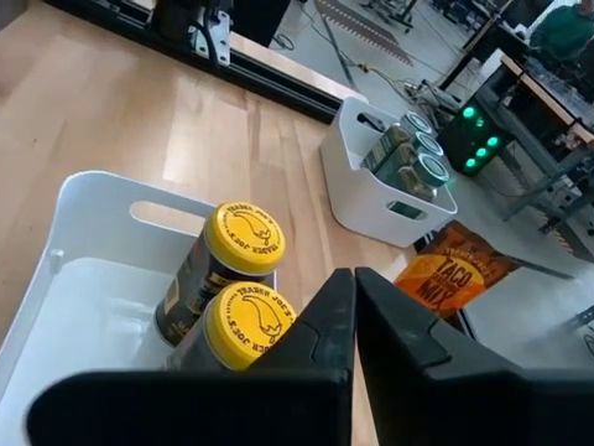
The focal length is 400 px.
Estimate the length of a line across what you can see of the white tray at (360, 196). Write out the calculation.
Physical size: about 19.8 cm
Edges: (332, 122), (418, 239)
Apparent size = sqrt((418 - 332)^2 + (239 - 122)^2) = 145 px
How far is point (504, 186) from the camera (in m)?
3.792
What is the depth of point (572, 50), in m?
3.561
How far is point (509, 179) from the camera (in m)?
3.931
